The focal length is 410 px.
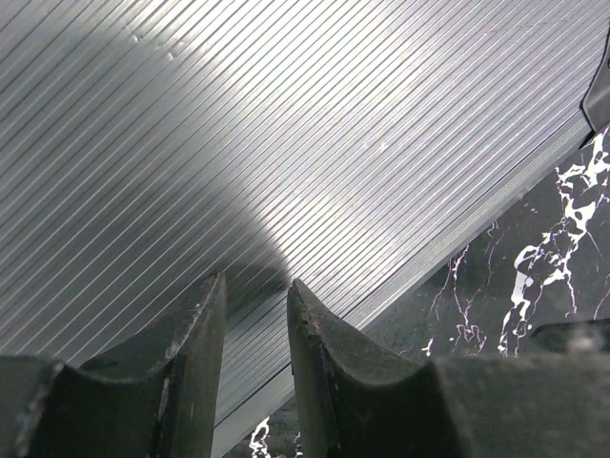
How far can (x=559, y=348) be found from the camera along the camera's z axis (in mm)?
268

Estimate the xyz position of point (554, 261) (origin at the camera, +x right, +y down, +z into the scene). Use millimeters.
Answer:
(190, 25, 335)

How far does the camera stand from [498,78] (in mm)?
156

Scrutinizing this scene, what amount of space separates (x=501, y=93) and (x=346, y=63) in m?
0.062

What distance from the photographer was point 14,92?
10.7cm

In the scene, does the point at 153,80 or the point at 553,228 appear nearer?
the point at 153,80

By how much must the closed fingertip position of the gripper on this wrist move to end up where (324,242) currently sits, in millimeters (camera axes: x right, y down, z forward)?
(26, -14, 6)

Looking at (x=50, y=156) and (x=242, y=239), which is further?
(x=242, y=239)

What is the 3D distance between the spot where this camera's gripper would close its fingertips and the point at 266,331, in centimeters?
2.3

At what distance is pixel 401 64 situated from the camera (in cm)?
14.3

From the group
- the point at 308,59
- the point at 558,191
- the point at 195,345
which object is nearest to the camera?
the point at 195,345

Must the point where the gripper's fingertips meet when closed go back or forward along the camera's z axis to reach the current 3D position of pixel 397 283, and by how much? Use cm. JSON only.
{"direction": "forward", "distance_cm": 2.2}

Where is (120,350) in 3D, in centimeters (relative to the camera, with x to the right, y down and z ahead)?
(-3.6, 2.4, 7.7)

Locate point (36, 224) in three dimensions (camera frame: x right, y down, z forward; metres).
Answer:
(-0.084, -0.001, 0.120)

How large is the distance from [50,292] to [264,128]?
0.089 m

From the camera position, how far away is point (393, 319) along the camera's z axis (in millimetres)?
305

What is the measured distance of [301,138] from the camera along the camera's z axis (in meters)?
0.139

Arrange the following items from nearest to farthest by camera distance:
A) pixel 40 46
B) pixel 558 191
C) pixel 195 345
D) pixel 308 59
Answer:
1. pixel 195 345
2. pixel 40 46
3. pixel 308 59
4. pixel 558 191

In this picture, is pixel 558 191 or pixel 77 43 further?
pixel 558 191

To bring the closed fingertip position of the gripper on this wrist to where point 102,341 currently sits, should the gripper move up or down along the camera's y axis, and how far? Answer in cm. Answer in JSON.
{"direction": "down", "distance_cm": 2.1}

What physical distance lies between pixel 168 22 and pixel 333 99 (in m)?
0.056

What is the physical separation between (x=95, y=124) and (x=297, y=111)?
63mm

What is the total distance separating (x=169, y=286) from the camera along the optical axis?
0.140 meters

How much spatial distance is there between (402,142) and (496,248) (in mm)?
196

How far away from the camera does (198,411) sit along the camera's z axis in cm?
8.6

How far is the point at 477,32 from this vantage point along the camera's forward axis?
0.148m

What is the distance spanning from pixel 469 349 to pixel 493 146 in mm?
223
